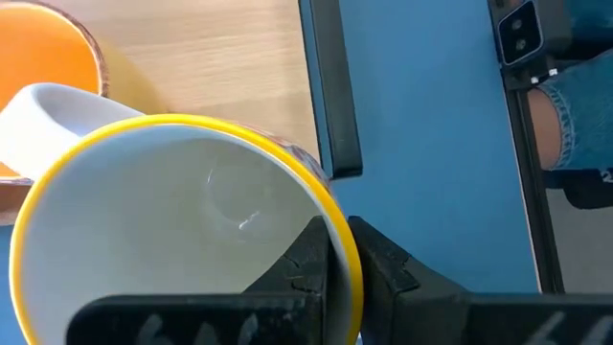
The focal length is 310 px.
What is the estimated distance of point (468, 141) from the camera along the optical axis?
0.280 metres

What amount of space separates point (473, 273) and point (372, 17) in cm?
25.0

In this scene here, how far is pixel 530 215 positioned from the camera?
27.3cm

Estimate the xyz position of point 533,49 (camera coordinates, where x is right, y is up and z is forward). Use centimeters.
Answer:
(18.1, 10.2, 24.8)

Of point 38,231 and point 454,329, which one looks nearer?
point 454,329

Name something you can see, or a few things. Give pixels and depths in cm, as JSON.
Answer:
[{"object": "held mug", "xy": [172, 239], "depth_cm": 12.5}]

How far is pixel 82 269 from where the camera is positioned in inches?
3.70

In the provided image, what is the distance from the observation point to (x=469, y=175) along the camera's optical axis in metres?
0.277

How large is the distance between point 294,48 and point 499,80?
0.192 m

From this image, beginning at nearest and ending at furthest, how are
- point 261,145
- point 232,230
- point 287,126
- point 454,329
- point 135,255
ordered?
point 454,329, point 261,145, point 135,255, point 232,230, point 287,126

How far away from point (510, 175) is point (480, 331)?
291 mm

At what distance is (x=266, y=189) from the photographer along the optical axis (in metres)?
0.131

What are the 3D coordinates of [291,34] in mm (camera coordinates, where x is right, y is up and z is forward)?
(-14, 113, 248)

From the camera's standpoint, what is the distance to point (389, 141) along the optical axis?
0.918 ft

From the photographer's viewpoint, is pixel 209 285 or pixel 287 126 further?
pixel 287 126

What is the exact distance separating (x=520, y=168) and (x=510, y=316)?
29.5 centimetres

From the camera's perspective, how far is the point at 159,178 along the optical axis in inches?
4.49

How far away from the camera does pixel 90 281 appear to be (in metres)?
0.096
